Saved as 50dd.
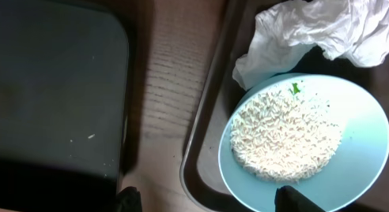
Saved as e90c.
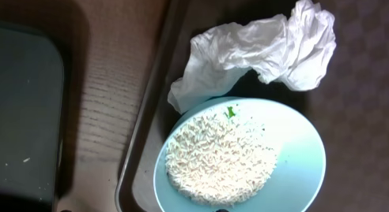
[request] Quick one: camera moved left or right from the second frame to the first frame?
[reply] left
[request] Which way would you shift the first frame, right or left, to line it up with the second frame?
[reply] left
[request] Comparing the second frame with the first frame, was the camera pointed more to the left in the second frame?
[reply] no
